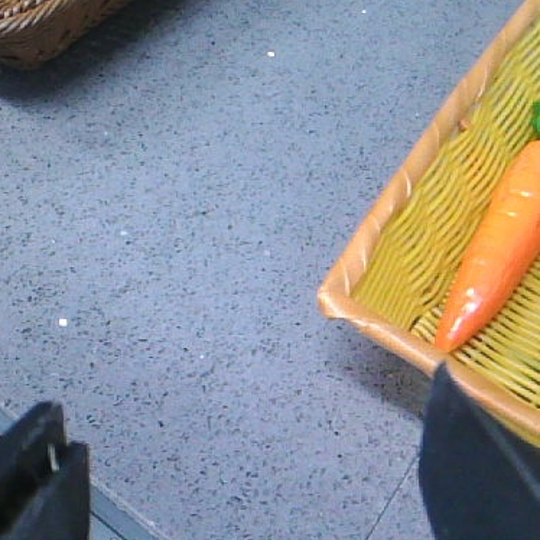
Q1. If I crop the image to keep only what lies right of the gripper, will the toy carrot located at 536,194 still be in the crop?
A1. Yes.

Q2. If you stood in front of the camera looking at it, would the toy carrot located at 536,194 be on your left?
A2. Yes.

